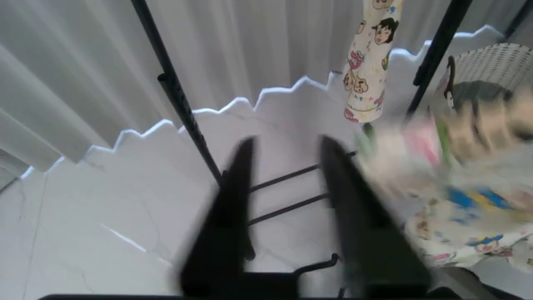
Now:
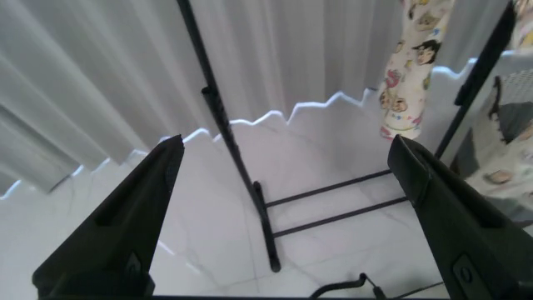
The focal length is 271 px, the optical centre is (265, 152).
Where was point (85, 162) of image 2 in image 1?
[35, 162]
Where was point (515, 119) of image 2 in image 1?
[467, 97]
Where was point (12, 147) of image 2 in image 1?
out of view
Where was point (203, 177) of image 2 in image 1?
[170, 170]
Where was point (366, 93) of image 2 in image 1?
[331, 77]
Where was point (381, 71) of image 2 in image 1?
[345, 53]
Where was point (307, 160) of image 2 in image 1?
[276, 146]
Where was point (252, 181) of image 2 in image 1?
[221, 171]
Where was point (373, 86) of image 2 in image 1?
[337, 69]
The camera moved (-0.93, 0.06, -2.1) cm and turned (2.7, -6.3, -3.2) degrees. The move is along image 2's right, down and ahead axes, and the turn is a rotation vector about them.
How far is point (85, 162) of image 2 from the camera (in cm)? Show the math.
Match in image 1: (35, 162)
Lens distortion: small
With the camera's turn undone = (35, 162) rotated by (-2.7, 6.3, 3.2) degrees = (81, 162)
Parallax in x = 81 - 85 = -4 px, too small to triangulate
Depth ≈ 145.8 cm
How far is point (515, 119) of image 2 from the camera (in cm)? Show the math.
Match in image 1: (467, 97)
Lens distortion: small
With the camera's turn undone = (467, 97) rotated by (-2.7, 6.3, 3.2) degrees = (519, 119)
Parallax in x = 519 - 515 = 4 px, too small to triangulate
Depth ≈ 102.6 cm
